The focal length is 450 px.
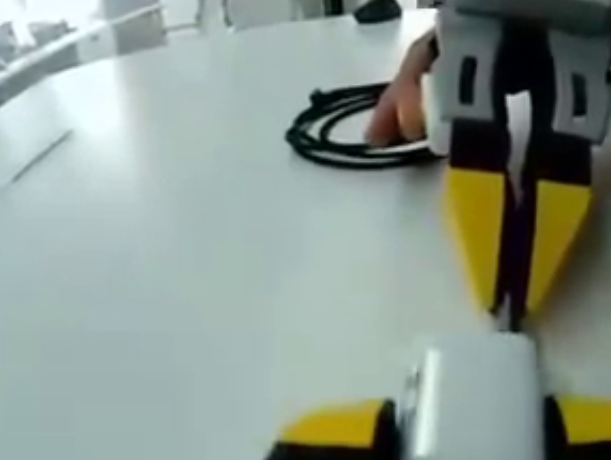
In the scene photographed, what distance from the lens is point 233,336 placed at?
0.600ft

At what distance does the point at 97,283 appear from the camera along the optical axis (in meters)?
0.24

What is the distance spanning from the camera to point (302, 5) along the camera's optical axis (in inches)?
90.28

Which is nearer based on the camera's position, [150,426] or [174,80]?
[150,426]

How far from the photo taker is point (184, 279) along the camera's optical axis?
0.22 metres

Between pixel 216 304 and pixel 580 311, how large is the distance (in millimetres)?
153

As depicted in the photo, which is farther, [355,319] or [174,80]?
[174,80]

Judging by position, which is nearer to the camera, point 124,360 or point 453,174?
point 453,174

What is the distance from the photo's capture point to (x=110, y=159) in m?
0.39

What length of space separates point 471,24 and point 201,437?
0.19 metres

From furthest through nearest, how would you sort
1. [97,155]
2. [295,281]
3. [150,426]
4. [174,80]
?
[174,80], [97,155], [295,281], [150,426]

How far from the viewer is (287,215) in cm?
24.7

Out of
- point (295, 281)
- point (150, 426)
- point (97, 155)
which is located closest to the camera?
point (150, 426)

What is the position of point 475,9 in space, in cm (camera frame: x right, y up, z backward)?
(6.4, 9.0, -15.8)

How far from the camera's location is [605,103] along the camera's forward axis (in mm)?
146

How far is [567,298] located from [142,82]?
25.65 inches

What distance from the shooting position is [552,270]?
0.465ft

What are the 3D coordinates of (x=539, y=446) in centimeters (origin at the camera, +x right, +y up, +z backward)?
(4.4, -4.6, -7.6)

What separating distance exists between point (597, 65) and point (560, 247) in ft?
0.26

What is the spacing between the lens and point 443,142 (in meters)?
0.17

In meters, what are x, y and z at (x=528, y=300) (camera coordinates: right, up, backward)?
(0.076, -0.026, -0.142)

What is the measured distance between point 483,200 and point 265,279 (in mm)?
104

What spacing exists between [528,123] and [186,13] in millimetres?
4471
